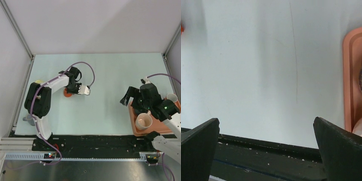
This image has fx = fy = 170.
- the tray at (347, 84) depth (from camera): 10.0 inches
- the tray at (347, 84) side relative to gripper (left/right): Right
